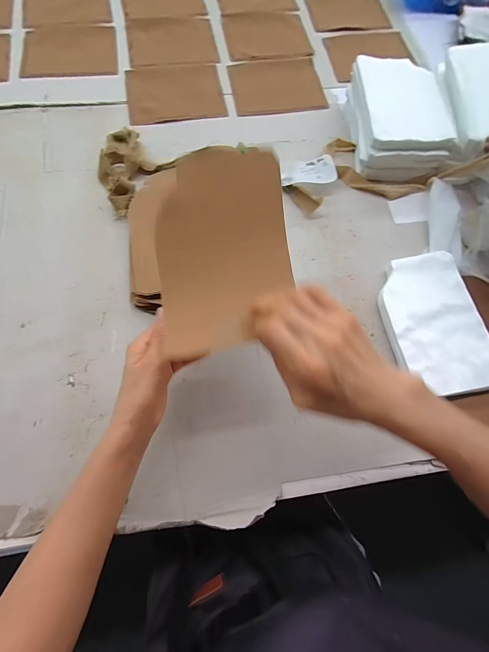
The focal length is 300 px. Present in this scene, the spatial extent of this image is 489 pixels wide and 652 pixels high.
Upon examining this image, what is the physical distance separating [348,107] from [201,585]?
0.828m

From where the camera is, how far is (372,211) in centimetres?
50.8

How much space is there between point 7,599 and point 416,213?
2.271 ft

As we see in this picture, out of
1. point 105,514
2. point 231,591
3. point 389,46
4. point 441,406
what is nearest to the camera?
point 441,406

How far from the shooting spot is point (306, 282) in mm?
458

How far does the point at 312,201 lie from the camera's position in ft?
1.631

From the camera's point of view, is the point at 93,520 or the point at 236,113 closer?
the point at 93,520

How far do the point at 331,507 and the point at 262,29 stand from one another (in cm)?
102.4

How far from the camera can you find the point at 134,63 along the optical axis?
2.045 ft

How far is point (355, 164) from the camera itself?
1.775ft

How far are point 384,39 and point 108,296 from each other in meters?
0.854

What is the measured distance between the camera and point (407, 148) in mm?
483

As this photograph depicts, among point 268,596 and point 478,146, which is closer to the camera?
point 268,596

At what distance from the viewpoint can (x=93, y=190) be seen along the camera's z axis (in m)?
0.501

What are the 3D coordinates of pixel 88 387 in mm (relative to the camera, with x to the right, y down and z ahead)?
(-198, 78, 380)

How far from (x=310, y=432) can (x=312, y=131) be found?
0.534 meters

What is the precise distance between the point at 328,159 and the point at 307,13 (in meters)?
0.486

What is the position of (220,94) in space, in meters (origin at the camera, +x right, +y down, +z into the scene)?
(-0.048, -0.466, 0.603)

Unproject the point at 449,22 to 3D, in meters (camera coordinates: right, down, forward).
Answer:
(0.480, -0.711, 0.702)

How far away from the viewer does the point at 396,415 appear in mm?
232

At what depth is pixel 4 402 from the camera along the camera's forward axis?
1.207 ft

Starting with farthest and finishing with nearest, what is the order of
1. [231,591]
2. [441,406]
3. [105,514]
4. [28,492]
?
[231,591], [28,492], [105,514], [441,406]

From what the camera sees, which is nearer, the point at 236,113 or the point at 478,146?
the point at 478,146
